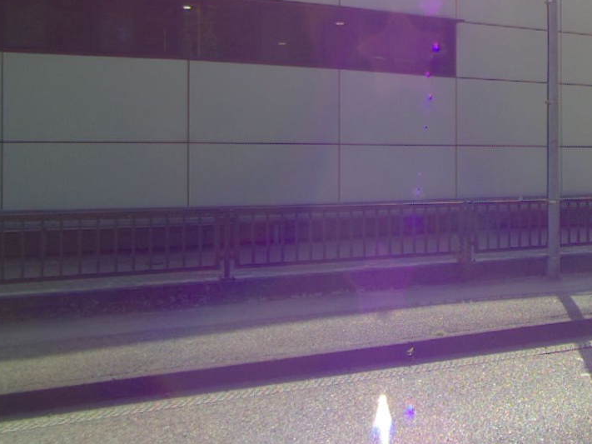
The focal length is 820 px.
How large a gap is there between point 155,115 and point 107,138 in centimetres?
89

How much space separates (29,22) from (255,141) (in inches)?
170

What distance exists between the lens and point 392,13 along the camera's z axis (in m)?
17.1

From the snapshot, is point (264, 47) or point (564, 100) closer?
point (264, 47)

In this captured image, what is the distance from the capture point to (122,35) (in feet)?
50.0

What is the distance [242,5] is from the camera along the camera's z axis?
16.0 m

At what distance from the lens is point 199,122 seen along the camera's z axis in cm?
1537

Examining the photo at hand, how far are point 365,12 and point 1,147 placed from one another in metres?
7.37

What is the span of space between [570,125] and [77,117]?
11227 millimetres

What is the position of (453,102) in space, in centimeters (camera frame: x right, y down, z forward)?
(348, -255, 1778)

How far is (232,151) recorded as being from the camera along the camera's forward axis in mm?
15613

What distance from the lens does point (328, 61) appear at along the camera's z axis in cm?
1619

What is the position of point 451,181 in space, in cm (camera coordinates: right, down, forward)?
(345, -85, 1788)

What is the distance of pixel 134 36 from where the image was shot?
15.2 meters

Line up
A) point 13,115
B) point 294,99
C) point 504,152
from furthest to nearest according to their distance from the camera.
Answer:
point 504,152
point 294,99
point 13,115

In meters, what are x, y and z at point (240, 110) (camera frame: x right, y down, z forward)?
(-1.01, -2.02, 15.61)

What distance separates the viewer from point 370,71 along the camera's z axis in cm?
1666

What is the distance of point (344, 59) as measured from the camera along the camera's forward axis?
664 inches

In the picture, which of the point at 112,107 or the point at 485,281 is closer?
the point at 485,281

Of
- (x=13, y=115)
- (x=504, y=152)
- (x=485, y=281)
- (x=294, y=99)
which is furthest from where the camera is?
(x=504, y=152)

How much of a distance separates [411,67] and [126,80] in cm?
593

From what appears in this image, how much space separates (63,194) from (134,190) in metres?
1.16

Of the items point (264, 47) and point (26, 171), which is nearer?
point (26, 171)
